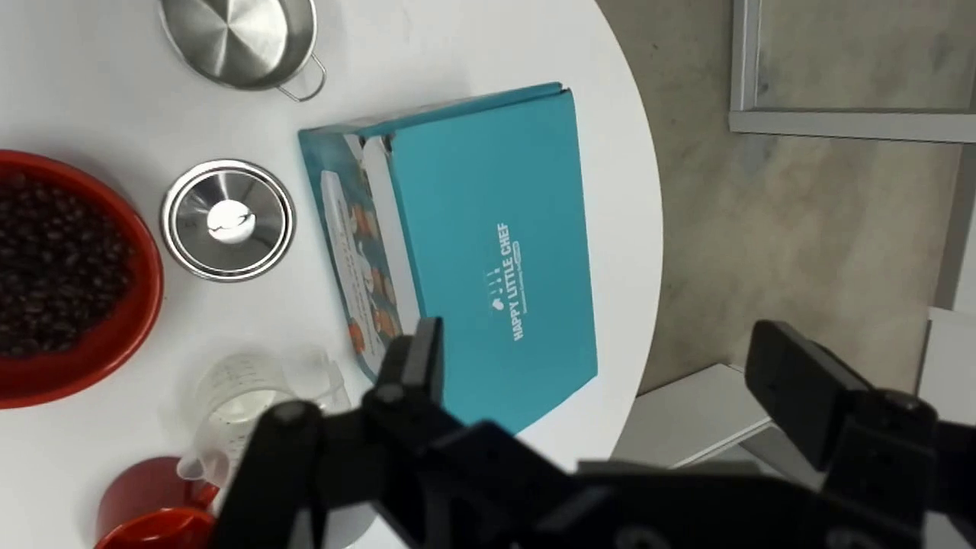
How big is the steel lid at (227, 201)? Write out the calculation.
True span ≈ 9.5 cm
Opposite edges: (227, 159), (227, 280)
Span in the image = 280 - 159 = 121 px
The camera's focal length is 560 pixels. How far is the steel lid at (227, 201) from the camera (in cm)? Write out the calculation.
Distance from the camera = focal length * true span / span in the image = 560 * 9.5 / 121 = 44.0 cm
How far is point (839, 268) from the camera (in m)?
2.410
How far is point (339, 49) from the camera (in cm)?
45.0
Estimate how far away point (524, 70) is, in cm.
53.6
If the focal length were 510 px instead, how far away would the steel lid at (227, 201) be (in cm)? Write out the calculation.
Distance from the camera = focal length * true span / span in the image = 510 * 9.5 / 121 = 40.0 cm
